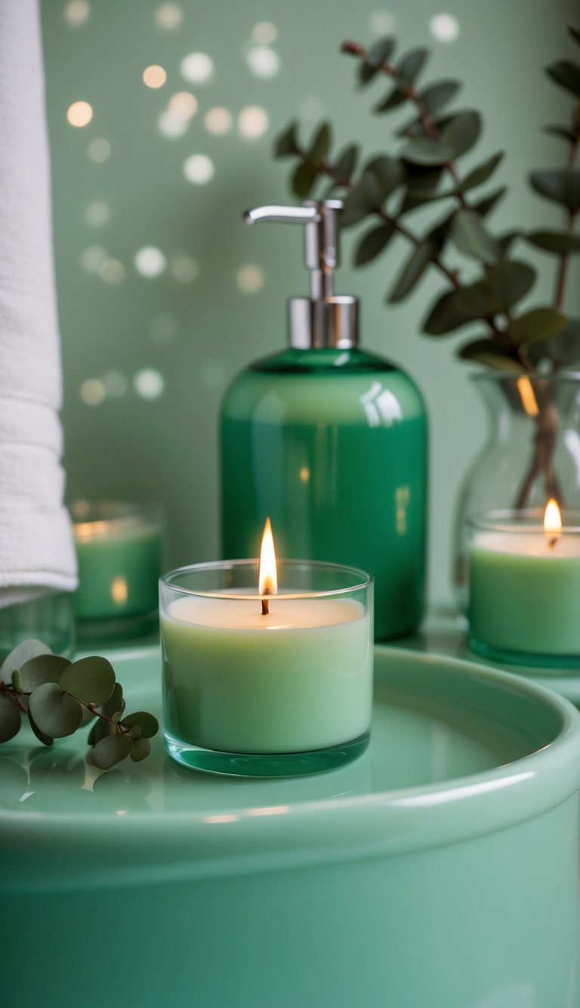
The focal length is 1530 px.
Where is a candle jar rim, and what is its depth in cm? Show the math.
Location: (254, 565)
Edges: (159, 578), (373, 578)
Span in the image = 373 - 159 = 214 px
Actual span ≈ 8.1 cm
Distance = focal length × actual span / span in the image = 1530 × 8.1 / 214 = 57.9 cm
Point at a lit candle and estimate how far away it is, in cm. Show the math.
Location: (266, 662)
Edges: (163, 719), (371, 602)
Span in the image = √((371 - 163)² + (719 - 602)²) = 239 px
Actual span ≈ 8.3 cm
Distance = focal length × actual span / span in the image = 1530 × 8.3 / 239 = 53.1 cm
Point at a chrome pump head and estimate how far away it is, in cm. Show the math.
Location: (322, 265)
Edges: (302, 203), (331, 347)
Span in the image = √((331 - 302)² + (347 - 203)²) = 147 px
Actual span ≈ 6.8 cm
Distance = focal length × actual span / span in the image = 1530 × 6.8 / 147 = 70.8 cm
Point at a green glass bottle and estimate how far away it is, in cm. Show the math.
Location: (329, 445)
Edges: (281, 209), (377, 639)
Span in the image = √((377 - 281)² + (639 - 209)²) = 441 px
Actual span ≈ 20.1 cm
Distance = focal length × actual span / span in the image = 1530 × 20.1 / 441 = 69.7 cm
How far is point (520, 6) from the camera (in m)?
0.859
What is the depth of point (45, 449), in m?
0.616
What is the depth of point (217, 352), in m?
0.828
